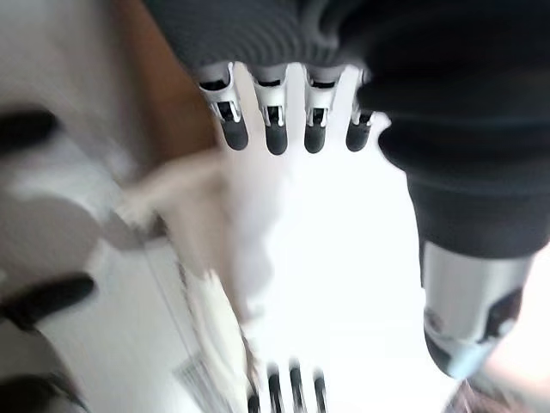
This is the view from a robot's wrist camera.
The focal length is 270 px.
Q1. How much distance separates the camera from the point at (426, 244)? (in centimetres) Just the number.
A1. 9.3

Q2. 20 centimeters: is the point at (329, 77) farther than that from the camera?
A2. no

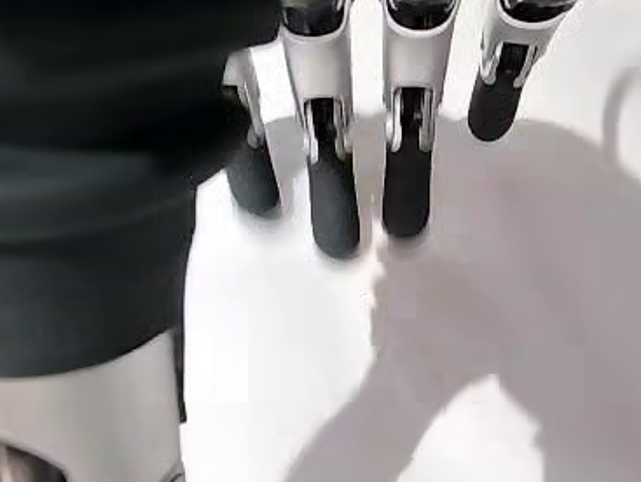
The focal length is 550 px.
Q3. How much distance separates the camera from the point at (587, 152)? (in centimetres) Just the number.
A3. 24.2

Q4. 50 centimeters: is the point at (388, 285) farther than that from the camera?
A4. no

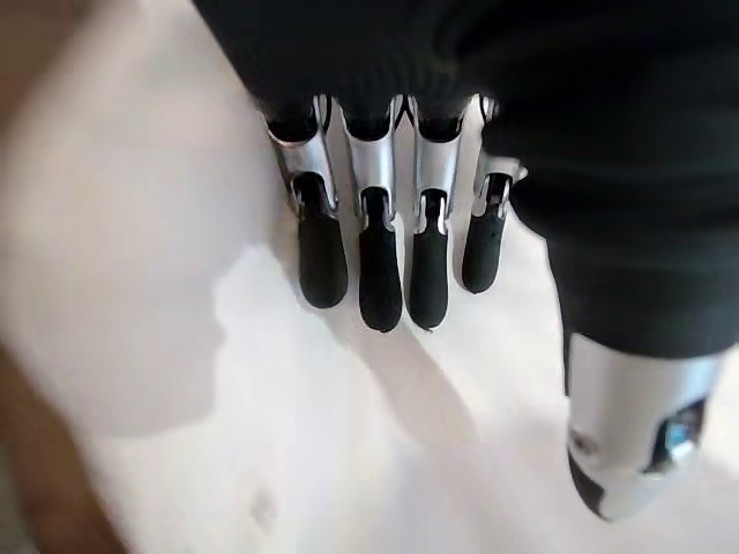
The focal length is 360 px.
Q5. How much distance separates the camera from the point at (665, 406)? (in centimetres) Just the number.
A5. 7.1

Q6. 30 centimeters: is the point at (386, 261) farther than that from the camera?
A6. no

